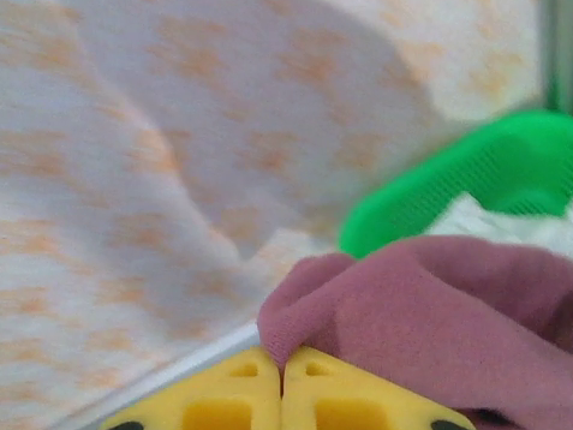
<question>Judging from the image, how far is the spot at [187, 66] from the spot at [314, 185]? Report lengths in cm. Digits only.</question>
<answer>18.5</answer>
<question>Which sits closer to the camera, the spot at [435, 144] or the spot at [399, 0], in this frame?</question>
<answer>spot at [399, 0]</answer>
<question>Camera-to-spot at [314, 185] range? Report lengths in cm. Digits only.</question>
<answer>46.8</answer>
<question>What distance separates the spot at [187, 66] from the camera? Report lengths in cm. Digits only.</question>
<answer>33.0</answer>
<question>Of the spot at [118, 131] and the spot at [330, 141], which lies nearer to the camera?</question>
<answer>spot at [118, 131]</answer>
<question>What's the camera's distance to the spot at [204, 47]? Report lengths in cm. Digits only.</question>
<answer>32.3</answer>
